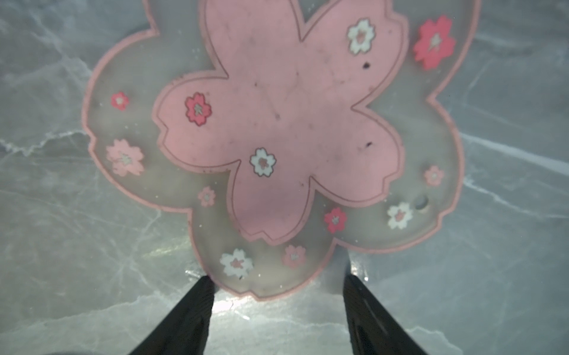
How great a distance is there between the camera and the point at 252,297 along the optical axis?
0.098m

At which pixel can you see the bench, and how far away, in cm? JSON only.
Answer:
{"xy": [61, 245], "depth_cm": 9.3}

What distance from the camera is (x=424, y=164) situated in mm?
85

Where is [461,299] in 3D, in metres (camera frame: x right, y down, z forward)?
(0.090, 0.058, 0.098)

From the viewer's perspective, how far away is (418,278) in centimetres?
9.5

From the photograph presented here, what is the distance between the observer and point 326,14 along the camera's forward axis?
7.2 centimetres

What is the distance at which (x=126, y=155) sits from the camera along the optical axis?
85mm

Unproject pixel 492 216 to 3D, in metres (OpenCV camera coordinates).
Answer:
(0.096, 0.019, 0.089)

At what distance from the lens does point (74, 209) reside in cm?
9.0

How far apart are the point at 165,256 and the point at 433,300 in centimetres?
13.1

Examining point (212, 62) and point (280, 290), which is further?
point (280, 290)

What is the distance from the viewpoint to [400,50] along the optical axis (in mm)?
75

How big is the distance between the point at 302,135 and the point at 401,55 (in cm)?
4.6

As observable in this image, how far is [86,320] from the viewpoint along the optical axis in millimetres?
101

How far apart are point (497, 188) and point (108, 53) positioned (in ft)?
0.552

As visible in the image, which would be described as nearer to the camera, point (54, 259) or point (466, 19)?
point (466, 19)

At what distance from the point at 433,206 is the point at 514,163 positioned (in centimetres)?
3.7

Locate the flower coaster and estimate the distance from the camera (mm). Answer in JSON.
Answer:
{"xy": [277, 123], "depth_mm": 81}

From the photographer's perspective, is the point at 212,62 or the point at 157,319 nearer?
the point at 212,62
